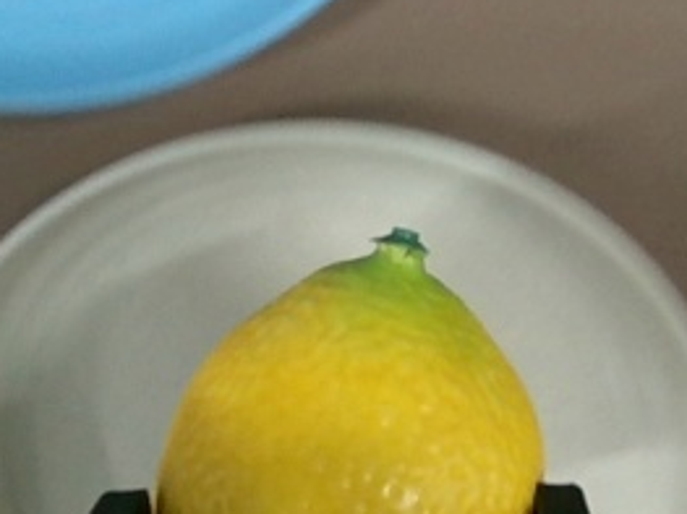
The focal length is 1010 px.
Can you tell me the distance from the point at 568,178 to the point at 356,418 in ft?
0.399

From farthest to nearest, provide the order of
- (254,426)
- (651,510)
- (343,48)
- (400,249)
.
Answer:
1. (651,510)
2. (343,48)
3. (400,249)
4. (254,426)

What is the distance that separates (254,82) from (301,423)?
112mm

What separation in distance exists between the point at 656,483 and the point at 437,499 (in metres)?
0.133

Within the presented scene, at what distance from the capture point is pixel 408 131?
0.237 m

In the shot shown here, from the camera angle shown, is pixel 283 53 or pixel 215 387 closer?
pixel 215 387

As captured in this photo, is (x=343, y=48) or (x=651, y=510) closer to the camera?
(x=343, y=48)

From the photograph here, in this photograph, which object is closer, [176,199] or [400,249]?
[400,249]

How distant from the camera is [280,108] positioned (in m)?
0.234

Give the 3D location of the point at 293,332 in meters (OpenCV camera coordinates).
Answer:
(-0.007, 0.011, 0.151)

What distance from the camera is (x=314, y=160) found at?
0.226 metres

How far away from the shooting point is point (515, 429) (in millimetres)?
150

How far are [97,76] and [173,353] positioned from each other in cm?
7.5

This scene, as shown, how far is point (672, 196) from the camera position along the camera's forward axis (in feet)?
0.793

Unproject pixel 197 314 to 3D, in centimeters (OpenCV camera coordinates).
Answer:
(-3.5, 1.3, 24.9)

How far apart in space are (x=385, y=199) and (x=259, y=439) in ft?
0.334

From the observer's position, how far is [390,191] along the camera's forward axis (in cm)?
23.2

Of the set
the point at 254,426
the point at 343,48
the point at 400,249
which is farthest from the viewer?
the point at 343,48

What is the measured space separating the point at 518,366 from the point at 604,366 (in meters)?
0.020

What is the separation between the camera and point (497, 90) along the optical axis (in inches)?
9.17

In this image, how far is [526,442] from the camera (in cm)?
15.1

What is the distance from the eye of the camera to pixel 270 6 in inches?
8.06

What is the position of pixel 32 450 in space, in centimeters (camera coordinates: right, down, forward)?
(-7.7, 4.7, 26.2)
